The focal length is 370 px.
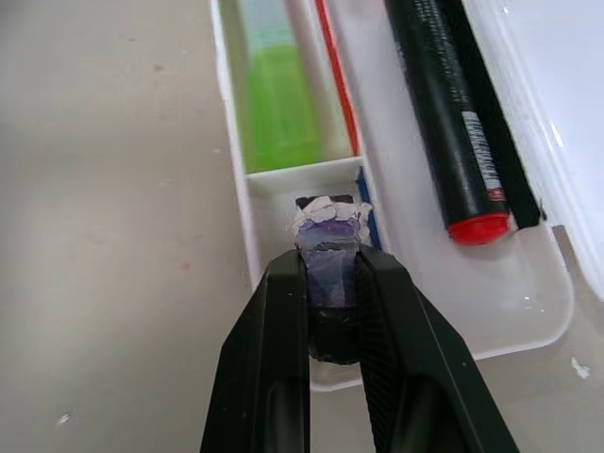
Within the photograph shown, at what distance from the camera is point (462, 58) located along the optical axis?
4.91 inches

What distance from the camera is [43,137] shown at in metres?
0.138

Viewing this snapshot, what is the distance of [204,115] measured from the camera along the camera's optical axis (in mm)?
138

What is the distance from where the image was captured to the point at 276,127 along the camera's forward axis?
0.126m

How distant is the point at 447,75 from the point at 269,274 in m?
0.091

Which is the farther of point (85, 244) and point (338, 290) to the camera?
point (85, 244)

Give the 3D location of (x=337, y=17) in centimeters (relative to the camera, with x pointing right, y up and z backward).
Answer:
(1.6, 8.0, -14.2)

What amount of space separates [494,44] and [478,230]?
68 mm

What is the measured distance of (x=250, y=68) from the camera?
137 millimetres

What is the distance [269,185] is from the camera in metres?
0.124

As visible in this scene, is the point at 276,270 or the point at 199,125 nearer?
the point at 276,270

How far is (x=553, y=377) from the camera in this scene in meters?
0.112

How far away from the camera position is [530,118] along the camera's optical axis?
0.407 feet

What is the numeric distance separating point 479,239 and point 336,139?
0.056 meters

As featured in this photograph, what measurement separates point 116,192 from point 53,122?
40 millimetres

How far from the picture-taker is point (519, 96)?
126mm

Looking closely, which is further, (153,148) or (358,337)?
(153,148)

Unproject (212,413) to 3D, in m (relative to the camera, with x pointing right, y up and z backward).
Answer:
(-0.013, -0.029, -0.057)

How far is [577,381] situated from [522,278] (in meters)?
0.033

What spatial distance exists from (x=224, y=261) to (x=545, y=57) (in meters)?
0.132

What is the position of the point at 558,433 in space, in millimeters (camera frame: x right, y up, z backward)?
(77, -61, -109)
